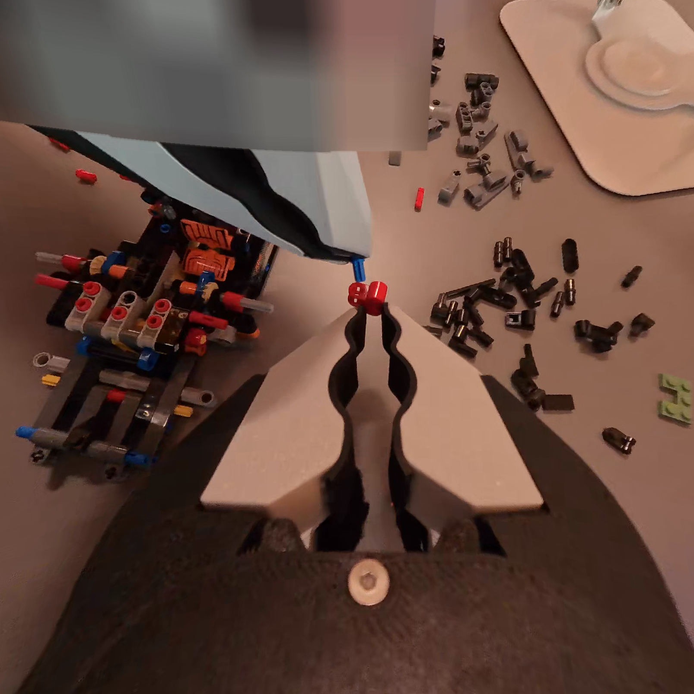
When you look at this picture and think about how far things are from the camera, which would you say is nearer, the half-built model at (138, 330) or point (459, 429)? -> That's point (459, 429).
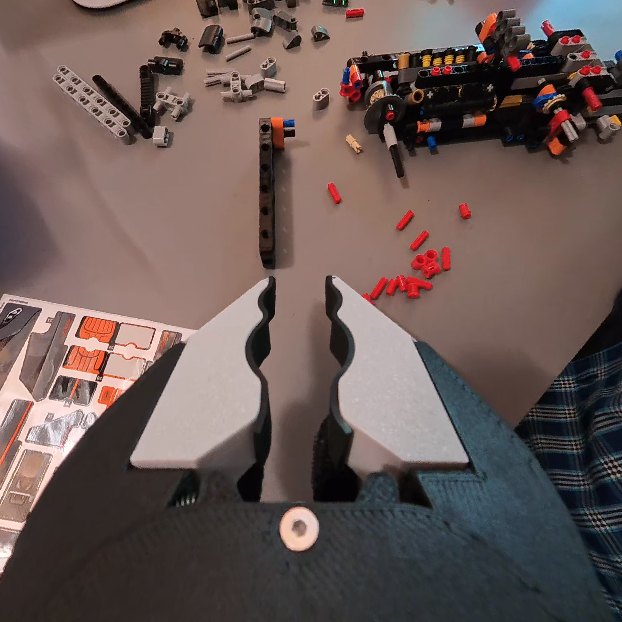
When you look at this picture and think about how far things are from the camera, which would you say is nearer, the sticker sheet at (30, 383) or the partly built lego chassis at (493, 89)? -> That's the sticker sheet.
